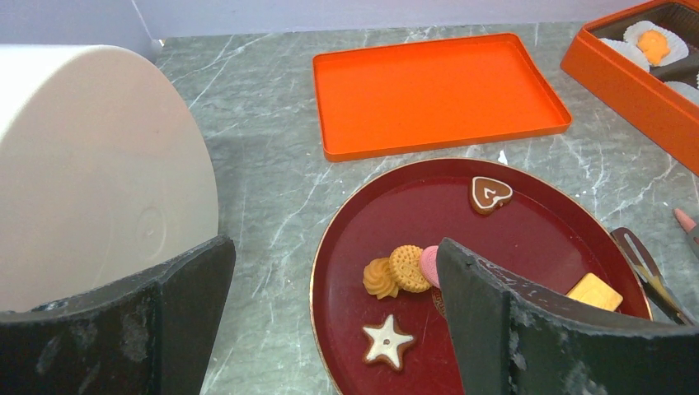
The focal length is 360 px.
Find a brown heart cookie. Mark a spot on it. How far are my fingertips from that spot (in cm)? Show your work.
Where the fingertips would meet: pixel (333, 241), depth ~ 14.9 cm
Brown heart cookie: pixel (491, 192), depth ~ 39.4 cm
Forward = object depth - fingertip depth = 39.4 - 14.9 = 24.5 cm
Right of the fingertips ~ 16.5 cm
Down from the fingertips ~ -2.5 cm
Straight-line distance = sqrt(forward**2 + right**2 + down**2) = sqrt(24.5**2 + 16.5**2 + (-2.5)**2) = 29.6 cm
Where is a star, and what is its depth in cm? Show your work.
Location: (389, 341)
Opposite edges: (366, 335), (409, 346)
Span in the image = sqrt((409 - 366)**2 + (346 - 335)**2) = 44 px
True span ~ 3.8 cm
Distance from the camera = focal length * true span / span in the image = 360 * 3.8 / 44 = 31.1 cm
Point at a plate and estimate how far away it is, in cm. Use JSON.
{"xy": [542, 238], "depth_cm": 37.4}
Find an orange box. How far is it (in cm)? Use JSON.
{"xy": [630, 88], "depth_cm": 44.2}
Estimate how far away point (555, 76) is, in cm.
51.3
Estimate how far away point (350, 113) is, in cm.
48.7
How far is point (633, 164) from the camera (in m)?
0.425
